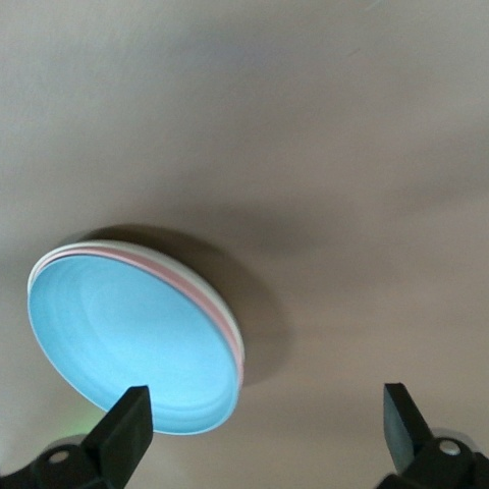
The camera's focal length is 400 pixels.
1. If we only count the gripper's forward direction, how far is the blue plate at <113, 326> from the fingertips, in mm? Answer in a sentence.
The blue plate at <113, 326> lies ahead of the gripper tips, along the gripper axis, by 191 mm.
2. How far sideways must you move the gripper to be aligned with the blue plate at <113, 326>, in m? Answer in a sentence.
Lining my fingers up with the blue plate at <113, 326> takes a sideways move of 0.15 m to the left.
